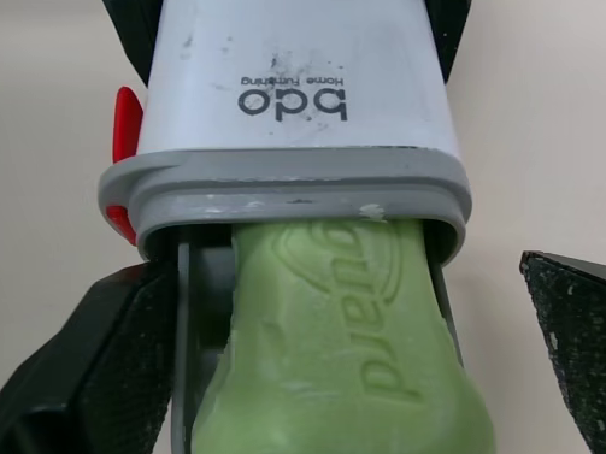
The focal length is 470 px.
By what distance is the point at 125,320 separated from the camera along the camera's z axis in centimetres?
7.0

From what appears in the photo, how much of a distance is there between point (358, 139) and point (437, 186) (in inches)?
0.64

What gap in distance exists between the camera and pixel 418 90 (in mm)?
91

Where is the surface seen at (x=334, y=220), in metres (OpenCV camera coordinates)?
(0.005, -0.001, 0.079)

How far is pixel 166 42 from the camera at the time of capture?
0.097 meters

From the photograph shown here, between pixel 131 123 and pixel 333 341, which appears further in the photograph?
pixel 131 123

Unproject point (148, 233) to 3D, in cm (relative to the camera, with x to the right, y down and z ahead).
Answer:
(-2.6, 0.1, 8.1)

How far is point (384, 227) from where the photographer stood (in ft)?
0.263

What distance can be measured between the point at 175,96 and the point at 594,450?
95 millimetres

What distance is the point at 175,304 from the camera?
0.289 feet

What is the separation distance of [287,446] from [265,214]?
35mm

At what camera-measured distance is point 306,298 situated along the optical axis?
0.239 ft

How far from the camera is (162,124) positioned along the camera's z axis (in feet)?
0.281

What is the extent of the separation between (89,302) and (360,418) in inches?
1.75

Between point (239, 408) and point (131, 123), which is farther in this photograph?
point (131, 123)

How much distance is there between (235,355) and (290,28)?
6.4 centimetres

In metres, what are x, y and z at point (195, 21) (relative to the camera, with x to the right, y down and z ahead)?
(-0.022, -0.042, 0.096)

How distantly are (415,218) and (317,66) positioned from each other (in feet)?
0.113

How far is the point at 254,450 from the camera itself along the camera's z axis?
0.067 metres

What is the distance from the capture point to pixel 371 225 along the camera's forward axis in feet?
0.261
